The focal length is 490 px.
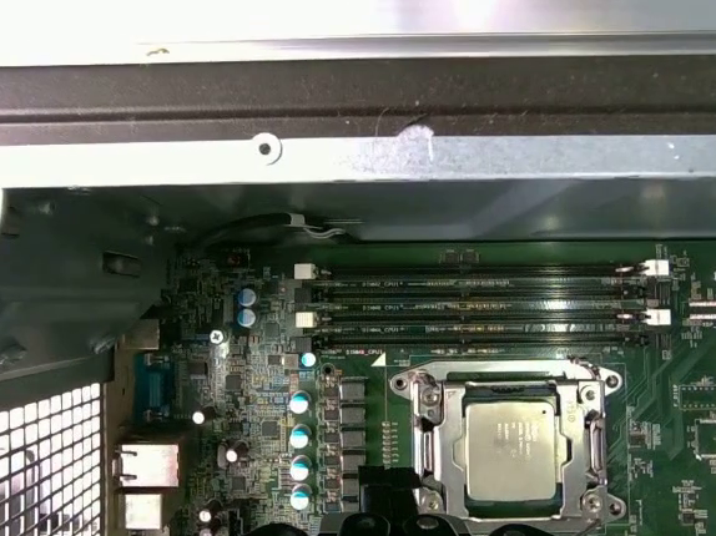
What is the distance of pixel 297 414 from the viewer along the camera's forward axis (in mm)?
218

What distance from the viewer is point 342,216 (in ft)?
0.598

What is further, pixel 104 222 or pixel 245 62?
pixel 104 222

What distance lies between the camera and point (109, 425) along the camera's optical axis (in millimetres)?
186

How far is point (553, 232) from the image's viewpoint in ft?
0.671

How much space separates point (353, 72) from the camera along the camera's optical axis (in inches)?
2.93

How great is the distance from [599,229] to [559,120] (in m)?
0.140

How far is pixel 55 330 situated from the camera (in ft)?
0.408

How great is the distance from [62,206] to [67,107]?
0.045 meters

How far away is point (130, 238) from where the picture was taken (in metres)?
0.147

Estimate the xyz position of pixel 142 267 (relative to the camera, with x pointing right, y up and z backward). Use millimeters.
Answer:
(-70, 0, -158)

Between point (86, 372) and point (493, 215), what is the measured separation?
155 mm

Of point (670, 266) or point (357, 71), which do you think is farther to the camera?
point (670, 266)

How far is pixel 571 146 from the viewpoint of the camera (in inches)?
2.97

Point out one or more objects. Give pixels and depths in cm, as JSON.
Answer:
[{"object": "cpu cover", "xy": [513, 377], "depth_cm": 21.8}]

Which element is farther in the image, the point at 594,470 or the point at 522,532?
the point at 594,470

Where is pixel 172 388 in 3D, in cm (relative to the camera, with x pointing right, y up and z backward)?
(-8.3, -5.4, -21.8)

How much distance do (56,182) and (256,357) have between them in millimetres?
154
